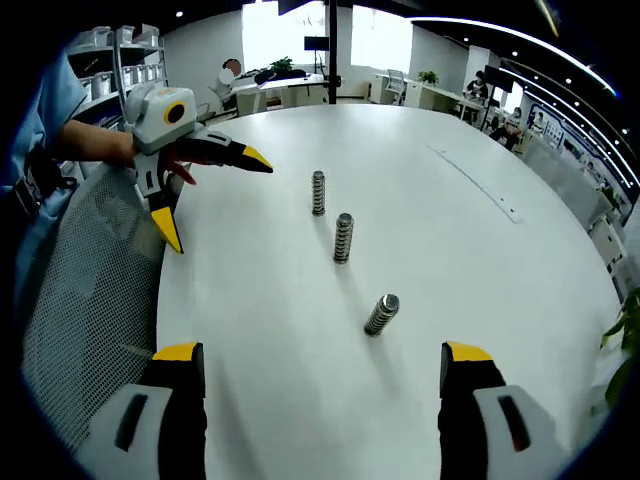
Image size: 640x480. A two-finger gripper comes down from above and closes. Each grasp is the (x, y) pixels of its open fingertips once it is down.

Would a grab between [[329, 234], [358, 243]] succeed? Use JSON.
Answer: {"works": true}

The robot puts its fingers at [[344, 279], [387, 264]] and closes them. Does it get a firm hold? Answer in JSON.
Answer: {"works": false, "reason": "misses"}

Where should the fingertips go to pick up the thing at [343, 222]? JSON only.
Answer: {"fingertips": [[332, 234], [353, 247]]}

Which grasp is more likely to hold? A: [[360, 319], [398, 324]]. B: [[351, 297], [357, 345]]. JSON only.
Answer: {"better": "A", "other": "slips"}

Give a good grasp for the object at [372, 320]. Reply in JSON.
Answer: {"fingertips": [[360, 306], [399, 331]]}

